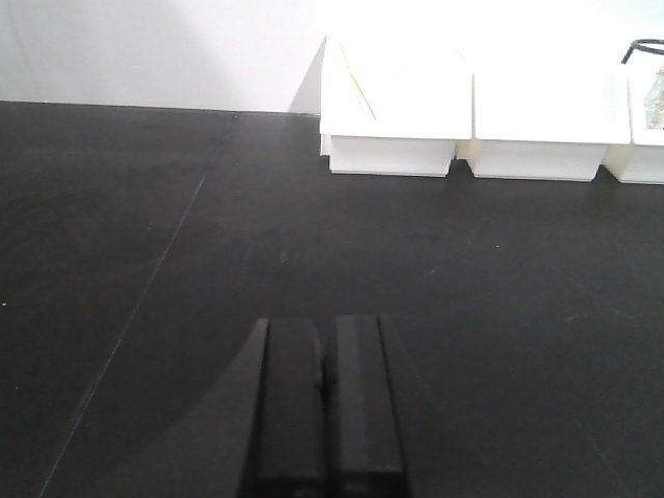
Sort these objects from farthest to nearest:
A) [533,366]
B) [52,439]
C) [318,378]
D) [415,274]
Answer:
[415,274], [533,366], [52,439], [318,378]

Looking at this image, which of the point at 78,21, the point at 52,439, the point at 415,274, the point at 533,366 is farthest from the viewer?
the point at 78,21

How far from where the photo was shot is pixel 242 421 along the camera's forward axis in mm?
79

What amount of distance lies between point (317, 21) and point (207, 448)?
0.686 meters

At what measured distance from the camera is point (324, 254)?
0.430 meters

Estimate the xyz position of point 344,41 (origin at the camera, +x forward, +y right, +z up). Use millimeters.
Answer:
(588, 15, 239)

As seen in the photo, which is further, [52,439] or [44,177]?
[44,177]

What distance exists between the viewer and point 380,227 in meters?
0.470

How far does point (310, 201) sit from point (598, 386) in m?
0.290

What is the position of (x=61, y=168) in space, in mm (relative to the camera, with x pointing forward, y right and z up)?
(552, -292, 86)

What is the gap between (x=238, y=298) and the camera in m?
0.380

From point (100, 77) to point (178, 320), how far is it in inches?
20.16

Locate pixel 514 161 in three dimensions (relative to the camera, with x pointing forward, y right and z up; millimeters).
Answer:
(549, 193, 93)

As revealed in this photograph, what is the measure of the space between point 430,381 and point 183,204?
294 mm

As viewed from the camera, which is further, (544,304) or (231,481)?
(544,304)

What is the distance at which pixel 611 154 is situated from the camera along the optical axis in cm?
57.2

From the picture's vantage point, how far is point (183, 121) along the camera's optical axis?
2.239ft

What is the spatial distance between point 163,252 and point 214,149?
0.724 feet

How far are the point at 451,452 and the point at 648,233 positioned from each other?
1.624 feet

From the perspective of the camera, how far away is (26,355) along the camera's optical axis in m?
0.326

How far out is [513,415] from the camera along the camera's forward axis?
0.994 feet

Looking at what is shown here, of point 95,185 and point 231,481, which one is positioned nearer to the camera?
point 231,481

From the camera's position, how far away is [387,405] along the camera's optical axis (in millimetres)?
87
